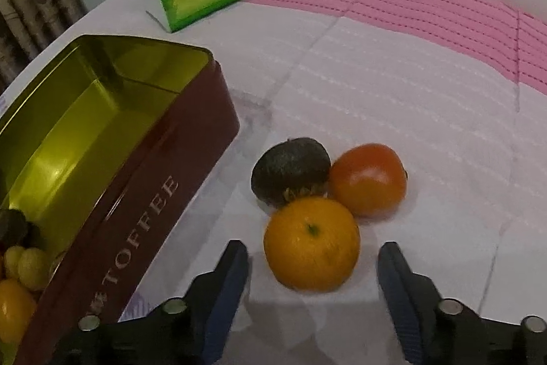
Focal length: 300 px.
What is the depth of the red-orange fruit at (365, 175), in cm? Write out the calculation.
Physical size ≈ 3.2 cm
Edges: (341, 155), (399, 204)
Apparent size = √((399 − 341)² + (204 − 155)²) = 76 px
Depth = focal length × physical size / apparent size = 300 × 3.2 / 76 = 12.6 cm
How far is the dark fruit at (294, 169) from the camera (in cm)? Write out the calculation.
Physical size ≈ 3.6 cm
Edges: (250, 182), (330, 160)
Apparent size = √((330 − 250)² + (182 − 160)²) = 83 px
Depth = focal length × physical size / apparent size = 300 × 3.6 / 83 = 13.0 cm
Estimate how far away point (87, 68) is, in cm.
20.2
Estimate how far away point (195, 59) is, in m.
0.148
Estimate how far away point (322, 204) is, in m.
0.115
